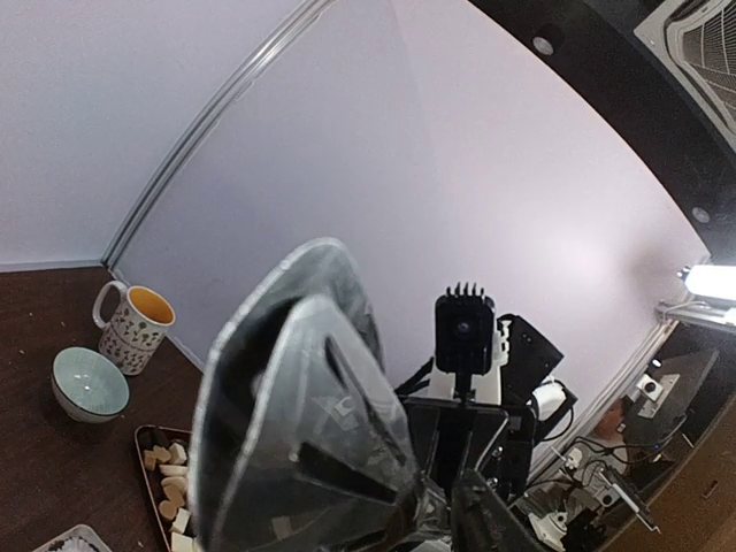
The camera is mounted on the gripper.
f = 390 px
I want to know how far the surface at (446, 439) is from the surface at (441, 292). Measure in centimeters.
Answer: 52.0 cm.
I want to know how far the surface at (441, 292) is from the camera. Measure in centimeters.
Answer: 73.6 cm.
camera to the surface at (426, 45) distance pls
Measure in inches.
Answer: 27.7 in.
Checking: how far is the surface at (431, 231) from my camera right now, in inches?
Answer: 28.8 in.
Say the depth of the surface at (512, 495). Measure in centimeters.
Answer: 22.4 cm.
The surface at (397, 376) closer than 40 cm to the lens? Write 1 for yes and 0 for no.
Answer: 0
